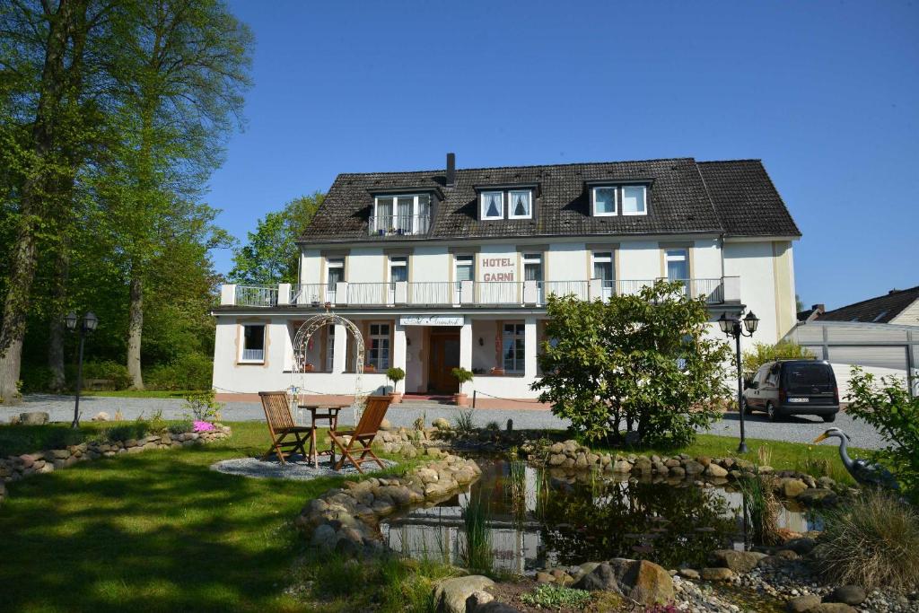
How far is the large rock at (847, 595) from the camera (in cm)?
399.8
